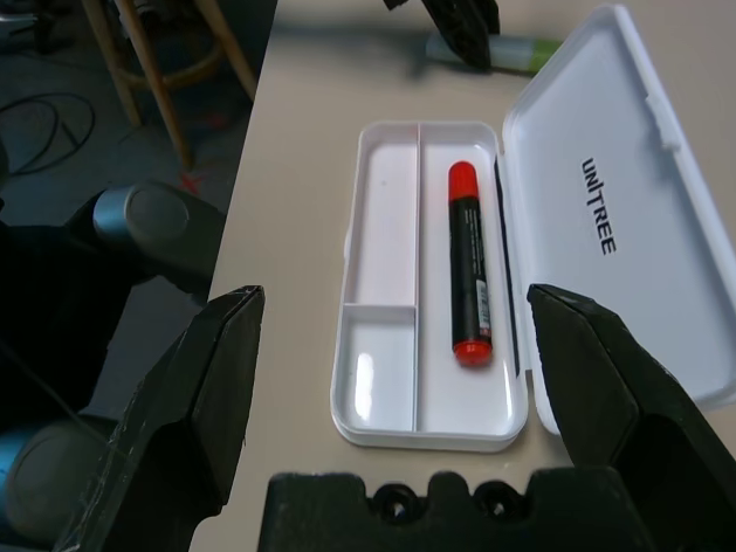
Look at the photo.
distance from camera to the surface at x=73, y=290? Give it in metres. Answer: about 0.374 m
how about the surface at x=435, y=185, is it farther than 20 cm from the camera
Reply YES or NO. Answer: YES
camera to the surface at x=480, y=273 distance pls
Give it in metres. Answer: about 0.232 m
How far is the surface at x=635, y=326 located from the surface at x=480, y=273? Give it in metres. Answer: about 0.079 m
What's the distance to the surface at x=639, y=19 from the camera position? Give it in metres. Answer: about 0.369 m
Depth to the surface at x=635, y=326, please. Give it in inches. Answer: about 6.5 in
